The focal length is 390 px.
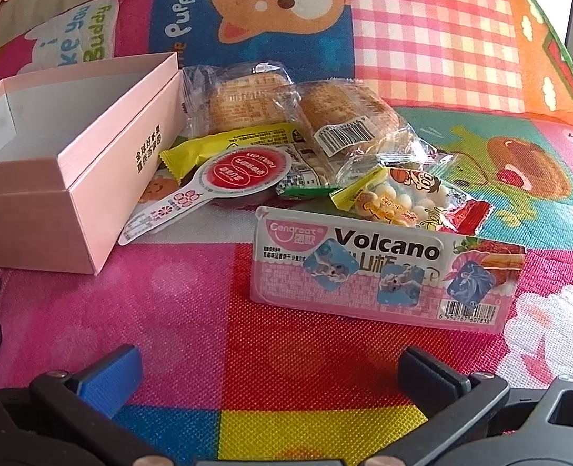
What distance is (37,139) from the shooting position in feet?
1.00

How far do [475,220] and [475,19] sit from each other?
0.929 ft

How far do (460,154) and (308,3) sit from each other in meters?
0.20

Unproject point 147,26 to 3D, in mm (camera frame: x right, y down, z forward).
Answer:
(-136, -211, 339)

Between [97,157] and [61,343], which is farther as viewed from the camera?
[97,157]

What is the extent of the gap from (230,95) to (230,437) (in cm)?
24.1

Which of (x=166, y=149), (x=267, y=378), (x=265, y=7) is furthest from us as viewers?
(x=265, y=7)

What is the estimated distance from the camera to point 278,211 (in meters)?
0.16

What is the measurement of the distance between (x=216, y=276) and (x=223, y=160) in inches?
3.50

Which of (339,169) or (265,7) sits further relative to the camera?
(265,7)

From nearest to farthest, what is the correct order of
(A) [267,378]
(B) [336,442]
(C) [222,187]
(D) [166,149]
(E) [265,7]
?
(B) [336,442], (A) [267,378], (C) [222,187], (D) [166,149], (E) [265,7]

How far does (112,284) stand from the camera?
18.2 cm

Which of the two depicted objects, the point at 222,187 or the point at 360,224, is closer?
the point at 360,224

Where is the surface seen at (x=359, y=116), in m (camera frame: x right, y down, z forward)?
(0.047, -0.074, 0.241)

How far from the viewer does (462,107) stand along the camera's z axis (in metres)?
0.36

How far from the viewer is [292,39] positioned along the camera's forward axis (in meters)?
0.34

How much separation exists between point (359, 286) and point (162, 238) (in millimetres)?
111

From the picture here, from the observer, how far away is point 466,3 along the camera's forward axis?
346mm

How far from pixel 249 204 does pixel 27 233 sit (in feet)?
0.41

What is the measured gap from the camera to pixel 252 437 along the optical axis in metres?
0.13

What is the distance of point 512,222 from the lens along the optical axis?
0.24 metres

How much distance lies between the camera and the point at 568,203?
0.26 meters

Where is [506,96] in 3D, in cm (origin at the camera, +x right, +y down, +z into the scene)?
(23.6, -15.0, 35.7)
